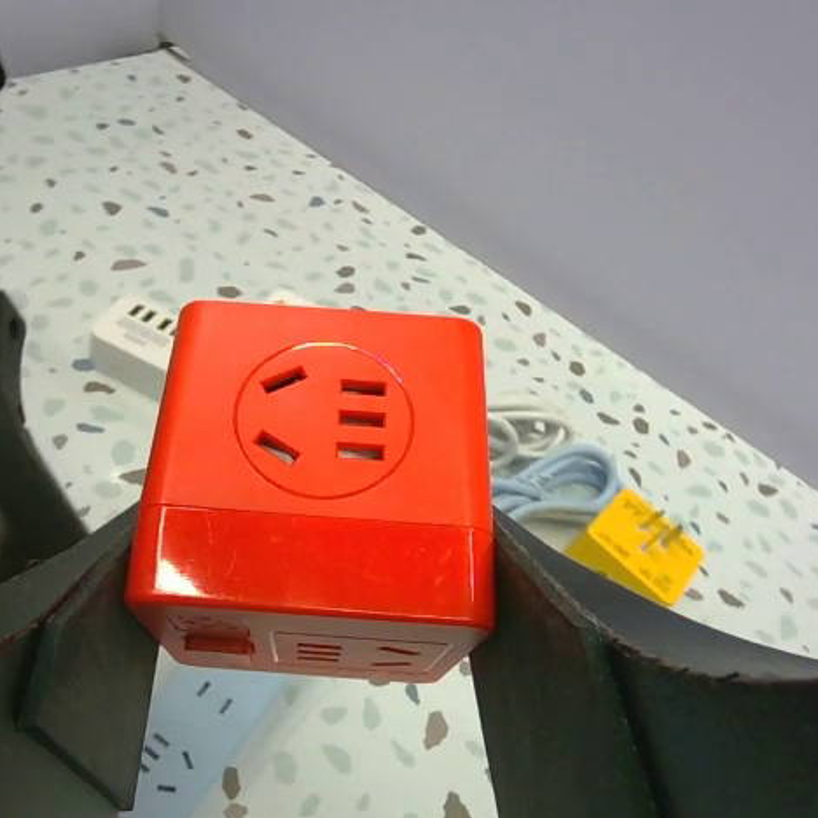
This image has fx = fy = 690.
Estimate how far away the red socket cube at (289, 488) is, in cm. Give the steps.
True size ≈ 5.7 cm
Edge pixels: (148, 479), (490, 503)
Size in the image = √((490 - 148)² + (503 - 479)²) = 343 px
Distance from the camera = focal length · true size / size in the image = 690 · 5.7 / 343 = 11.5 cm
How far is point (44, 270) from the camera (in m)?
0.501
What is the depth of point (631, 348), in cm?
63.5
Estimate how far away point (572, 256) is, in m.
0.637
